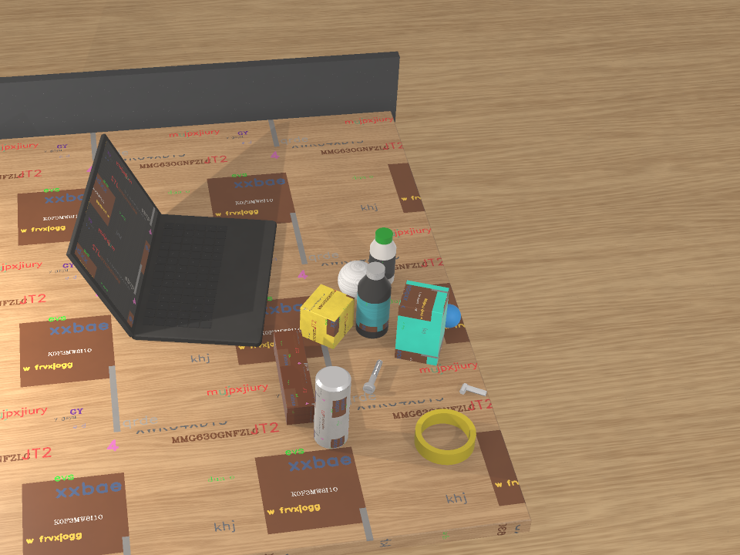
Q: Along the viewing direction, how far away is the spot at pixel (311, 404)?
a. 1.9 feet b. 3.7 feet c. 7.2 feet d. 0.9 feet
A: c
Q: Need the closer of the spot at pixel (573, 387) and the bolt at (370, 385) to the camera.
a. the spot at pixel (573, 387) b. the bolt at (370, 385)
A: b
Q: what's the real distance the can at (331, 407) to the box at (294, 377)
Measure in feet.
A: 0.5 feet
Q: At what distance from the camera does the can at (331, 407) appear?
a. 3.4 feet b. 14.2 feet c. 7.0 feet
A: c
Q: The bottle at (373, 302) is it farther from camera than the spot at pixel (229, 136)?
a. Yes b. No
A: b
